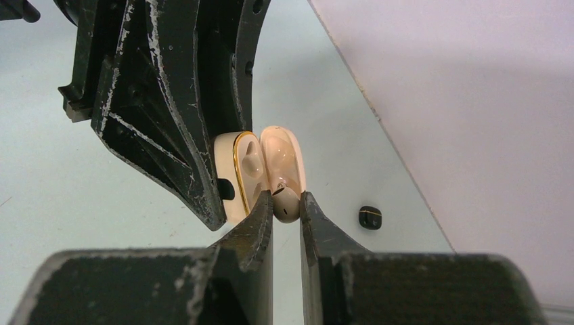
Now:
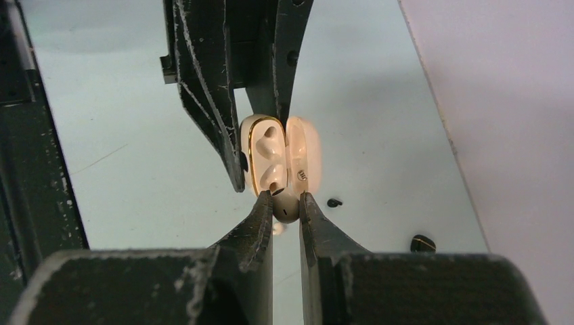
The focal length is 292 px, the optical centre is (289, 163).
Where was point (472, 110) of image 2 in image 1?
[386, 76]
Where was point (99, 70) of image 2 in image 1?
out of view
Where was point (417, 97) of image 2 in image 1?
[333, 72]
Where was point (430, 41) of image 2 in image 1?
[334, 14]
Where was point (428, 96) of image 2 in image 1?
[343, 69]
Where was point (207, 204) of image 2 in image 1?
[135, 238]
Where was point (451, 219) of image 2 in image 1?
[389, 182]
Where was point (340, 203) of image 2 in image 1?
hidden
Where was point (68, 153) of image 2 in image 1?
out of view
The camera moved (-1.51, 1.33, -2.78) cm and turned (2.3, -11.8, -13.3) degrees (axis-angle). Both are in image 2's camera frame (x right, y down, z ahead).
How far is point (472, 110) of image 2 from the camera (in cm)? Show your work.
Match in image 1: (386, 76)
Lens distortion: small
Without the rotation = (386, 76) rotated by (-2.3, 11.8, 13.3) degrees = (475, 114)
Shift in y = 114 − 110 = 4 px, too small to triangulate
Depth ≈ 62.2 cm
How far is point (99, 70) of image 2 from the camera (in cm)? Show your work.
Match in image 1: out of view, so can't triangulate
Depth ≈ 39.4 cm
